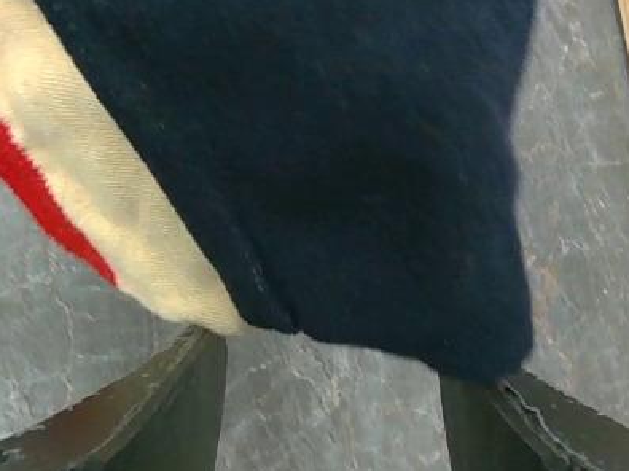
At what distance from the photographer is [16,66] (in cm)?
9.4

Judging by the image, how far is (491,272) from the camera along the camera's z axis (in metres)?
0.085

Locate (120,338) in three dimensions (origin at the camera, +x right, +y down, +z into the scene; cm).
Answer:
(-7.0, 3.7, 25.1)

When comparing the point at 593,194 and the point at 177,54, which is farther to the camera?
the point at 593,194

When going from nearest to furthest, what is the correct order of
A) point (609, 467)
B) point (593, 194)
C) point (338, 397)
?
1. point (609, 467)
2. point (338, 397)
3. point (593, 194)

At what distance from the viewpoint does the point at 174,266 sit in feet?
0.340

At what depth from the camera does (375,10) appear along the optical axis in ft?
0.252

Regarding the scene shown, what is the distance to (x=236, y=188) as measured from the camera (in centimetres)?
9.0

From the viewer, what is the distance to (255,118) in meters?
0.084

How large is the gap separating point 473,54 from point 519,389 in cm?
4.8

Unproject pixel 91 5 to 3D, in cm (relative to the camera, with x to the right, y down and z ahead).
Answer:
(-2.6, -2.6, 8.1)

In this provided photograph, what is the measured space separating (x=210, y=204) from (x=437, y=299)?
0.032m

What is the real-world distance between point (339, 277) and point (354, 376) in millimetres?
210

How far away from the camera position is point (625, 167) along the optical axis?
40.6 centimetres

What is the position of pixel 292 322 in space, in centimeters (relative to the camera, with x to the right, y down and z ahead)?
(-0.3, 1.3, 10.2)

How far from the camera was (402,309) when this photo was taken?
92 millimetres

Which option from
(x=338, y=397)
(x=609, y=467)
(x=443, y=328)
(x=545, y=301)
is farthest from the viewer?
(x=545, y=301)

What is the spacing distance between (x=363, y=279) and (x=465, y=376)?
0.065 ft

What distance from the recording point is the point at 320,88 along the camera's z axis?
3.14 inches

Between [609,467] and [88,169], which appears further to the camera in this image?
[88,169]

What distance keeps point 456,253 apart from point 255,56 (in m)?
0.033

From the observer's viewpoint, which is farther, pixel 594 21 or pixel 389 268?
pixel 594 21

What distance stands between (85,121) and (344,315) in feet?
0.145
